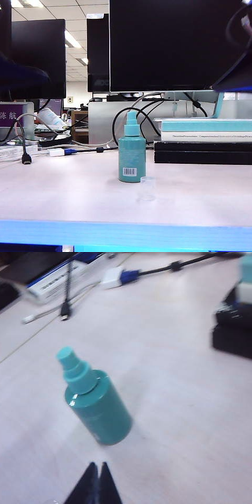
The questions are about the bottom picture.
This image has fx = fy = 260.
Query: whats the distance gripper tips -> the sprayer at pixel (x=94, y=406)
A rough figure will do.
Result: Approximately 14 centimetres.
